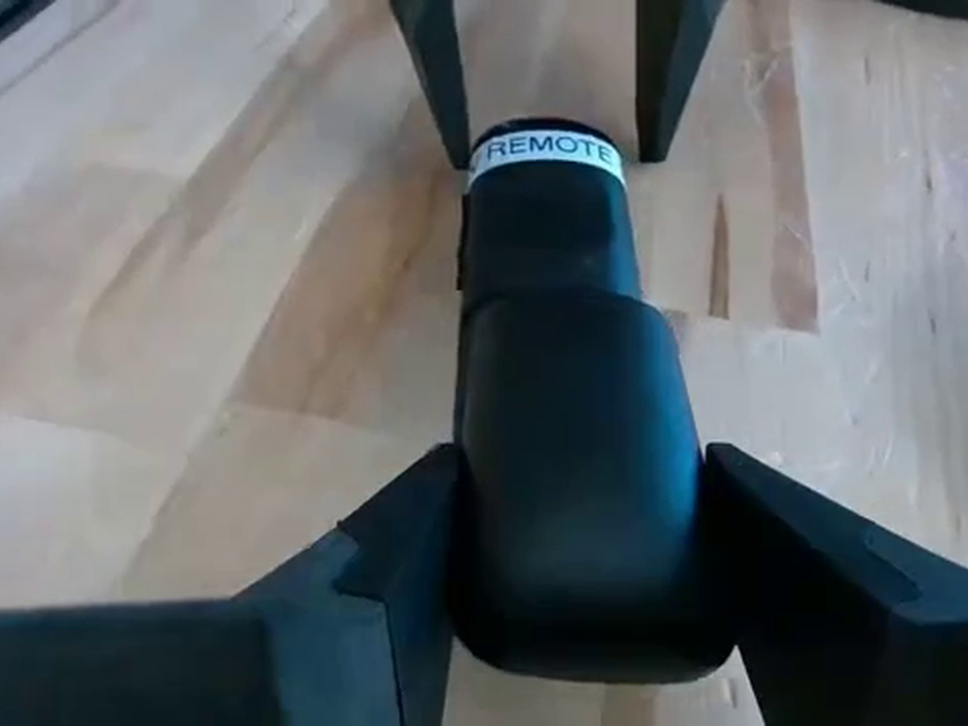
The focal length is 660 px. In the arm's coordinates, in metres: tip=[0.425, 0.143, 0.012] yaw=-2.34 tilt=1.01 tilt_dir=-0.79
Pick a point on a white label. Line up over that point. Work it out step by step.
White label: at (521, 148)
Going straight down, the gripper lands at: (599, 474)
Offset right in the picture ~ -0.014 m
Offset up in the picture ~ 0.088 m
Picture right, in the arm's axes = (cos(yaw), sin(yaw)) = (cos(-2.34), sin(-2.34)) = (-0.696, -0.718)
Picture up, in the arm's axes = (-sin(yaw), cos(yaw)) = (0.718, -0.696)
Move = offset right * picture right + offset up * picture up = -0.014 * (-0.696, -0.718) + 0.088 * (0.718, -0.696) = (0.073, -0.051) m
Target = tip + move = (0.425, 0.143) + (0.073, -0.051) = (0.498, 0.092) m
Distance to move = sqrt(0.073**2 + (-0.051)**2) = 0.089 m
Lined up before moving (within 0.02 m)? 0.089 >= 0.02, so no
